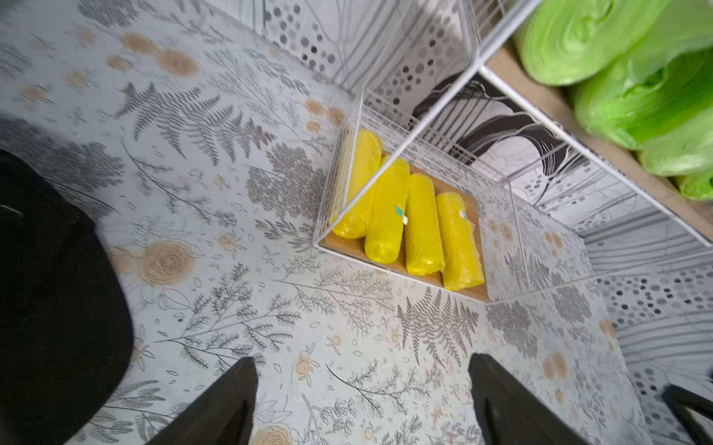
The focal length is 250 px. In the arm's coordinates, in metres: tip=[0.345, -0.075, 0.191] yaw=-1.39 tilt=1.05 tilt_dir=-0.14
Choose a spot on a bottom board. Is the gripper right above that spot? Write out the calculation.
Bottom board: pixel (350, 247)
Spot straight below the gripper: (266, 368)
Error right in the image ≈ 0.078 m
Error up in the image ≈ 0.125 m
Image right, in the arm's axes = (cos(yaw), sin(yaw)) = (cos(-1.39), sin(-1.39)) = (0.180, -0.984)
Image up, in the arm's axes = (-sin(yaw), cos(yaw)) = (0.984, 0.180)
Move = error right × image right + error up × image up = 0.078 × (0.180, -0.984) + 0.125 × (0.984, 0.180) = (0.137, -0.054) m
New position = tip + move = (0.345, -0.075) + (0.137, -0.054) = (0.482, -0.129) m
Length of the move = √(0.137² + (-0.054)²) = 0.147 m
Lined up (within 0.02 m)? 0.147 ≥ 0.02, so no
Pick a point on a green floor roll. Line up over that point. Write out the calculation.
Green floor roll: pixel (575, 34)
Spot straight below the gripper: (266, 368)
Error right in the image ≈ 0.055 m
Error up in the image ≈ 0.116 m
Image right, in the arm's axes = (cos(yaw), sin(yaw)) = (cos(-1.39), sin(-1.39)) = (0.180, -0.984)
Image up, in the arm's axes = (-sin(yaw), cos(yaw)) = (0.984, 0.180)
Move = error right × image right + error up × image up = 0.055 × (0.180, -0.984) + 0.116 × (0.984, 0.180) = (0.124, -0.033) m
New position = tip + move = (0.345, -0.075) + (0.124, -0.033) = (0.469, -0.108) m
Length of the move = √(0.124² + (-0.033)²) = 0.128 m
Lined up before the move (within 0.02 m)? 0.128 ≥ 0.02, so no
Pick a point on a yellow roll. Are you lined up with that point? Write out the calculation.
Yellow roll: pixel (464, 269)
Spot straight below the gripper: (266, 368)
Error right in the image ≈ 0.227 m
Error up in the image ≈ 0.110 m
Image right, in the arm's axes = (cos(yaw), sin(yaw)) = (cos(-1.39), sin(-1.39)) = (0.180, -0.984)
Image up, in the arm's axes = (-sin(yaw), cos(yaw)) = (0.984, 0.180)
Move = error right × image right + error up × image up = 0.227 × (0.180, -0.984) + 0.110 × (0.984, 0.180) = (0.149, -0.204) m
New position = tip + move = (0.345, -0.075) + (0.149, -0.204) = (0.494, -0.279) m
Length of the move = √(0.149² + (-0.204)²) = 0.253 m
Lined up (within 0.02 m)? 0.253 ≥ 0.02, so no
